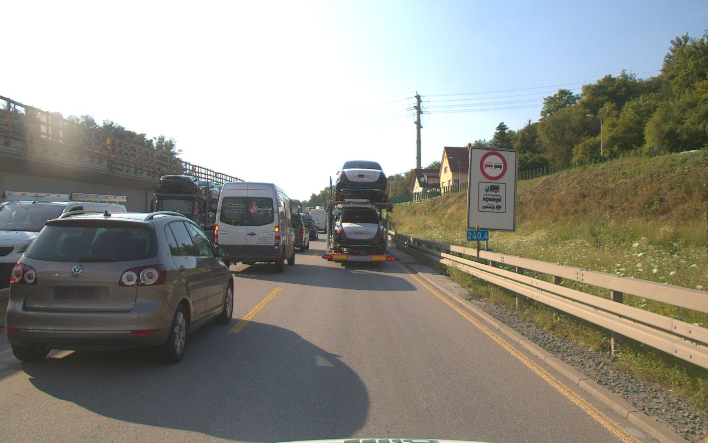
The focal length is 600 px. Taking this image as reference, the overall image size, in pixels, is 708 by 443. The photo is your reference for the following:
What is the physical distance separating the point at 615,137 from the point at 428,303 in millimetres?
64413

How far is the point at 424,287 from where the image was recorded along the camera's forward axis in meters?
14.7

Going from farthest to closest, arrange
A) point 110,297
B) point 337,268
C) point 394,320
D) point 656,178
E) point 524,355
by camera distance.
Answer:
point 656,178 > point 337,268 > point 394,320 > point 524,355 > point 110,297

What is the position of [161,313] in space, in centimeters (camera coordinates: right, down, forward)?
(-190, 87, 568)

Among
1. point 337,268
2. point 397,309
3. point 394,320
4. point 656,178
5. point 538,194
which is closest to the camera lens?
point 394,320

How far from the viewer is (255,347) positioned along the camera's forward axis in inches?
289

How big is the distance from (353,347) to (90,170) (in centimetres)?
3244

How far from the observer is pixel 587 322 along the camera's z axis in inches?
308

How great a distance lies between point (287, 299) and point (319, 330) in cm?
351

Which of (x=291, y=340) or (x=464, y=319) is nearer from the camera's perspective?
(x=291, y=340)

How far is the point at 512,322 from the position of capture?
9565 mm

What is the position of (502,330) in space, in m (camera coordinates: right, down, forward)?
(2.08, 1.56, 8.68)

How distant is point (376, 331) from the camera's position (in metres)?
8.53

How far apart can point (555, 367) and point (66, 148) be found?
105ft

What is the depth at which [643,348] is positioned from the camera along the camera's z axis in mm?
6650

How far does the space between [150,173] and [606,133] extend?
5070 centimetres

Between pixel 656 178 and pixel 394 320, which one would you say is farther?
pixel 656 178

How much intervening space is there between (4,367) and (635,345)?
6760mm

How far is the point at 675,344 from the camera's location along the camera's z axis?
207 inches

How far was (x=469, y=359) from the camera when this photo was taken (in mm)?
6864

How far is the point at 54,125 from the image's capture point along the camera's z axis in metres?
36.5

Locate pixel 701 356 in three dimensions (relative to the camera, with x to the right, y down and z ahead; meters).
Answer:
(2.79, 1.08, 4.85)

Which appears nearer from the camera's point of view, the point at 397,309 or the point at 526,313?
the point at 526,313
